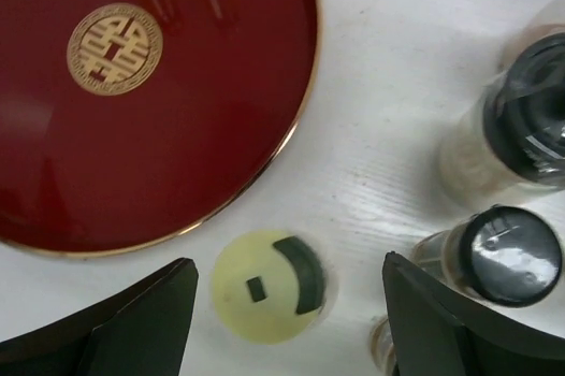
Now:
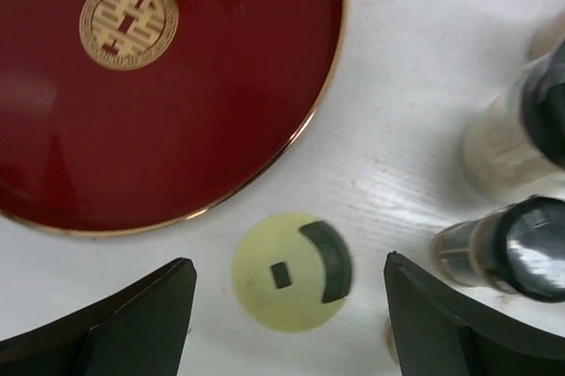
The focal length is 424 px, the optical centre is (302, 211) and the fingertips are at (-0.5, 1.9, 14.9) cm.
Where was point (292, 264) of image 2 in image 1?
[266, 279]
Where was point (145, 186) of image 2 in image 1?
[138, 204]
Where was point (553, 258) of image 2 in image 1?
[517, 264]
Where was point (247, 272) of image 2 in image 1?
[224, 288]
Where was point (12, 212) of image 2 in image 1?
[7, 236]
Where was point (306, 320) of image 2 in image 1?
[282, 332]
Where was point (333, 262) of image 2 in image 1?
[306, 275]
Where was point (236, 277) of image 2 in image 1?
[214, 293]
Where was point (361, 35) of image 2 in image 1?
[339, 54]
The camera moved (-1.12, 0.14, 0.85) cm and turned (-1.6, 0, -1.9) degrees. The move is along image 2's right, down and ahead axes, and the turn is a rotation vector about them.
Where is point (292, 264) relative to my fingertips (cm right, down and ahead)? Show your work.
Match in image 1: (266, 279)
Lens distortion: small
Without the rotation = (266, 279) rotated by (1.6, 0, 1.9) degrees = (264, 266)
Shift in x = 264 - 292 = -28 px
Pixels from centre = 264 - 302 = -38 px
Depth = (focal length × move right - pixels from centre × move ahead) / shift = (424 × (-1.12) - (-38) × 0.85) / (-28) = (-474.88 - (-32.3)) / (-28) = -442.58 / (-28) = 15.8 cm
Right of the camera = (x - centre x) × depth / focal length = (292 - 302) × 15.8 / 424 = -0.4 cm
Down from the camera = (y - centre y) × depth / focal length = (264 - 211) × 15.8 / 424 = 2.0 cm
From the fingertips = (right, down, depth) - fingertips = (-0.4, 2.0, 15.8) - (-0.5, 1.9, 14.9) = (0.1, 0.1, 0.9) cm
Would the fingertips close on that exact spot? maybe
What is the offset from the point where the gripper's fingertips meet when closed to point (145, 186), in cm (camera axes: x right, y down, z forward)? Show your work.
Match in image 1: (138, 204)
Lens distortion: small
Without the rotation = (138, 204) rotated by (1.6, 0, 1.9) degrees = (138, 187)
Shift in x = 138 - 145 = -7 px, too small to triangulate
Estimated depth ≈ 27.6 cm
Right of the camera = (x - centre x) × depth / focal length = (145 - 302) × 27.6 / 424 = -10.2 cm
Down from the camera = (y - centre y) × depth / focal length = (186 - 211) × 27.6 / 424 = -1.6 cm
From the fingertips = (right, down, depth) - fingertips = (-10.2, -1.6, 27.6) - (-0.5, 1.9, 14.9) = (-9.7, -3.5, 12.7) cm
Would the fingertips close on that exact spot? no
